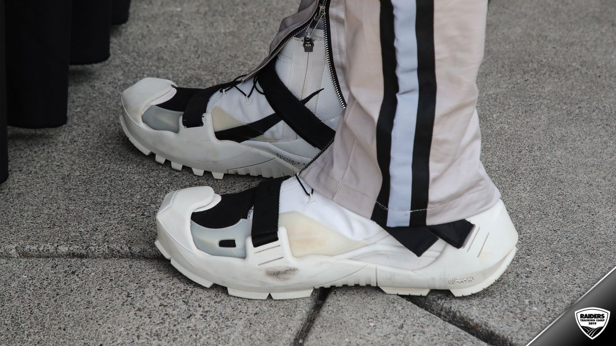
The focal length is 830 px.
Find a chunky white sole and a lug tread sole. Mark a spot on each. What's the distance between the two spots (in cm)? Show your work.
Chunky white sole: at (315, 270), depth ≈ 69.9 cm
Lug tread sole: at (343, 283), depth ≈ 71.4 cm
Gap in the image plane ≈ 2.8 cm
Depth gap = 71.4 - 69.9 = 1.5 cm
Straight-line distance = √(gap in the image plane² + depth gap²) = √(2.8² + 1.5²) = 3.2 cm
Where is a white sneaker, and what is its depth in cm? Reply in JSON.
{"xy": [318, 244], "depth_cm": 69.3}
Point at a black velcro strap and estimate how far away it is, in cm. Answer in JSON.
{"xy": [431, 235], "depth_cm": 67.1}
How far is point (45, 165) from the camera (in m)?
0.89
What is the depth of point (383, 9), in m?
0.59
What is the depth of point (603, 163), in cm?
89.7
